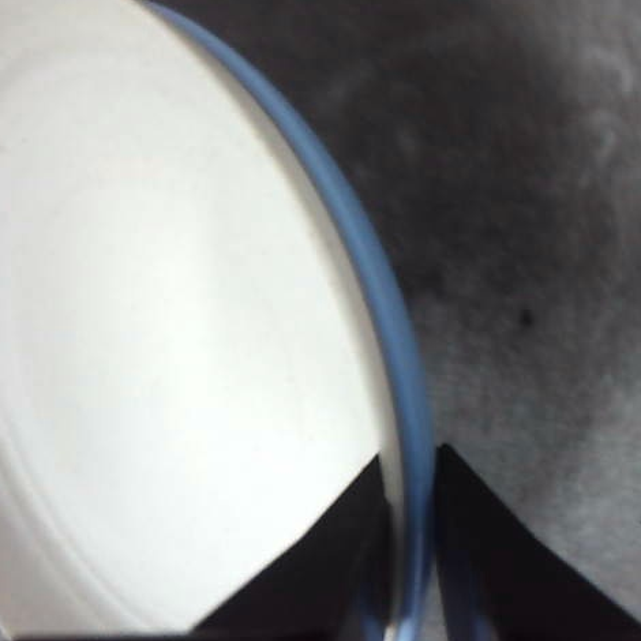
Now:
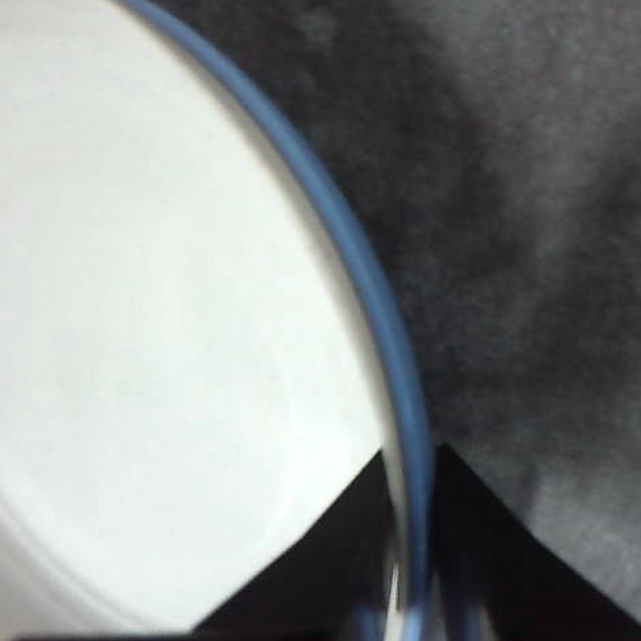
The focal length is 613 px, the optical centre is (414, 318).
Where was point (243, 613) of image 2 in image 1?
on the gripper
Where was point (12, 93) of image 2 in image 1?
out of view
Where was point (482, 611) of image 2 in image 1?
on the gripper
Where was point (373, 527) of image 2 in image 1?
on the gripper
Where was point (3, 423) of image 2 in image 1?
out of view
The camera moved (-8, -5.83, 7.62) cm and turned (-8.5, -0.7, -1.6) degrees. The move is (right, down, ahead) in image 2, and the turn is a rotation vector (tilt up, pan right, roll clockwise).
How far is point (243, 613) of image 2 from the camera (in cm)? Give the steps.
In image 1: it moves with the camera, so can't triangulate
Estimated depth: about 7.0 cm
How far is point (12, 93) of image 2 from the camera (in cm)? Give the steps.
In image 1: out of view, so can't triangulate
Estimated depth: about 15.6 cm
